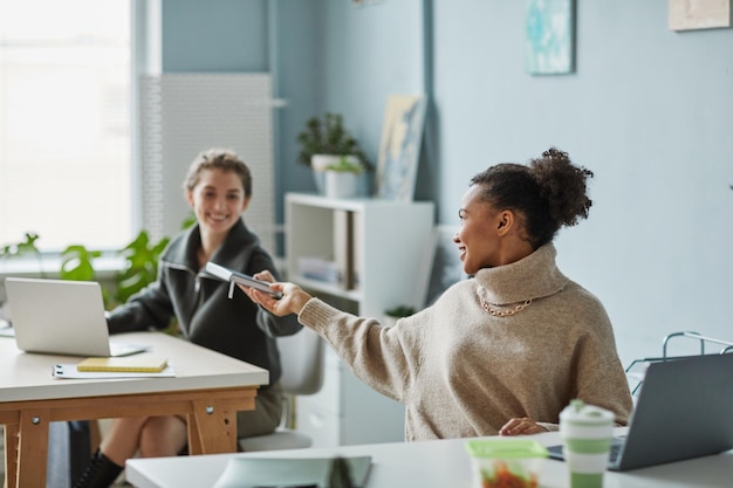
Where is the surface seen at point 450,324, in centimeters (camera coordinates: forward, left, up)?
(248, -17, -16)

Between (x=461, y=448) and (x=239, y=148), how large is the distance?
10.3ft

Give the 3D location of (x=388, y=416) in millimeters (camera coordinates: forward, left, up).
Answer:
(4246, -76, -601)

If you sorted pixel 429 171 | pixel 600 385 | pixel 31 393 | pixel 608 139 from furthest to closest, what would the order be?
pixel 429 171, pixel 608 139, pixel 31 393, pixel 600 385

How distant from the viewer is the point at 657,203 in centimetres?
320

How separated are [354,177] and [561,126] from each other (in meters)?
1.19

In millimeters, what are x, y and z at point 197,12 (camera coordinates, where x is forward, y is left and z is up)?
(5008, 696, 954)

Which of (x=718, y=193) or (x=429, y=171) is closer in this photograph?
(x=718, y=193)

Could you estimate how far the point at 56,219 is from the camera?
5059 millimetres

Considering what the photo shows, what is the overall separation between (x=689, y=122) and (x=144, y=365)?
149 centimetres

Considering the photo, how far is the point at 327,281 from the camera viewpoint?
15.2 feet

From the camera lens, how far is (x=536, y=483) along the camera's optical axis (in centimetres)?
168

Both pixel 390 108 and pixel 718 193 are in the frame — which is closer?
pixel 718 193

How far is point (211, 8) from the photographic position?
5043mm

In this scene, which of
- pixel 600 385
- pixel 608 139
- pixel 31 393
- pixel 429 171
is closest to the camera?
pixel 600 385

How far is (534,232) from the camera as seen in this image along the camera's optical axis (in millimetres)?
2434

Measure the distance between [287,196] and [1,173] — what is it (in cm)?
118

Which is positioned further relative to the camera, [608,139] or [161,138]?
[161,138]

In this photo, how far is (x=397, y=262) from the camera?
14.2ft

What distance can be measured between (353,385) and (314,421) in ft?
0.92

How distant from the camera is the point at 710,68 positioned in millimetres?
2988

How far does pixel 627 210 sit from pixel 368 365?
1.05 metres

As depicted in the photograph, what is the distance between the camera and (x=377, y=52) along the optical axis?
15.4 feet
